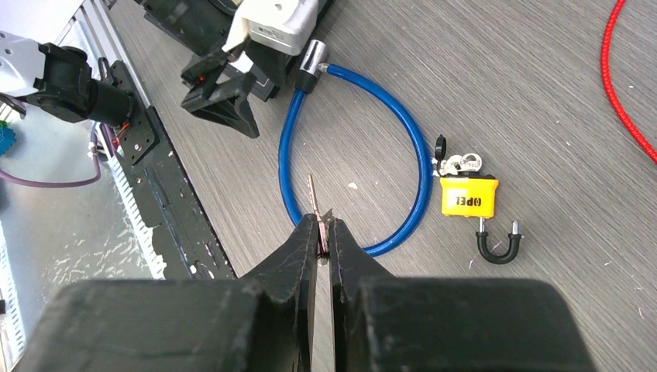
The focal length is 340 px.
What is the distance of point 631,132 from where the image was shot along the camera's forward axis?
27.1 centimetres

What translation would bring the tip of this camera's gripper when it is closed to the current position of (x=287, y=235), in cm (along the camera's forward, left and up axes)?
(25.4, 4.9, -4.1)

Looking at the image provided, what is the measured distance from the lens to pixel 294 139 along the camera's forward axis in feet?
1.36

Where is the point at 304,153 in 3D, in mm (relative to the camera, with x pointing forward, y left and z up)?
(407, 31, 40)

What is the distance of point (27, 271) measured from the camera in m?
0.63

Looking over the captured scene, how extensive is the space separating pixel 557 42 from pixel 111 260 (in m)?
0.65

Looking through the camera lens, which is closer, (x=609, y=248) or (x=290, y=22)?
(x=290, y=22)

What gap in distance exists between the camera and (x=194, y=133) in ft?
1.62

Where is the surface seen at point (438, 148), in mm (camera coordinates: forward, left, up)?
(311, -101, 36)

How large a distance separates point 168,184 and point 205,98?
25.0cm

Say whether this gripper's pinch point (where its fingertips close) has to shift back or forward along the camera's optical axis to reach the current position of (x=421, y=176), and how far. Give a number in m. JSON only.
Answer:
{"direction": "forward", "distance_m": 0.185}

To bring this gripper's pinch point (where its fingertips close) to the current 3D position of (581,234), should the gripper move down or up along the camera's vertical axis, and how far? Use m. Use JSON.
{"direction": "down", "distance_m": 0.023}

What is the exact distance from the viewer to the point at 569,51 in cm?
30.1

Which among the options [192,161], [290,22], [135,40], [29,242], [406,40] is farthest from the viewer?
[29,242]

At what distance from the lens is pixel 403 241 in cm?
33.9

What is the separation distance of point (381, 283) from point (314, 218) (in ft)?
0.35

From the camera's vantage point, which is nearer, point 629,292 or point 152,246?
point 629,292

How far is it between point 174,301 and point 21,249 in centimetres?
85.9

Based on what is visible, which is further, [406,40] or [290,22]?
[406,40]

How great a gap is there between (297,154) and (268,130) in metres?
0.06

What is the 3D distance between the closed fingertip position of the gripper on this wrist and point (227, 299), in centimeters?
11.7

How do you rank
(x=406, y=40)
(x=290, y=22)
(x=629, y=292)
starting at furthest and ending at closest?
(x=406, y=40), (x=629, y=292), (x=290, y=22)

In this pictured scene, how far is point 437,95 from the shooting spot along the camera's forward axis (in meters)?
0.35

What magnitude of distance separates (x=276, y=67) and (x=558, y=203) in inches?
12.39

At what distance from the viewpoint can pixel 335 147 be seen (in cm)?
39.0

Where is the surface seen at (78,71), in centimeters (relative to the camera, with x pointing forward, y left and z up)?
(45.9, 34.9, 16.0)

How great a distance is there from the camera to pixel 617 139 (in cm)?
27.8
